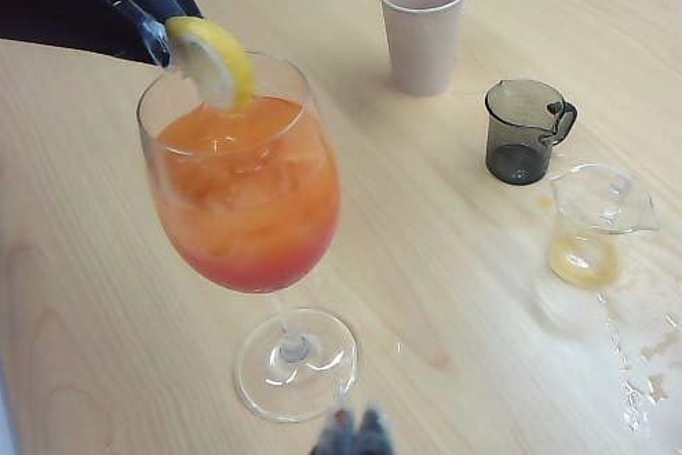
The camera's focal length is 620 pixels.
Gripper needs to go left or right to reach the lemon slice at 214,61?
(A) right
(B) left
(B) left
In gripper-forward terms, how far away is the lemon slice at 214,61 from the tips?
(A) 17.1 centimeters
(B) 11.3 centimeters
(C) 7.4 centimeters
(A) 17.1 centimeters
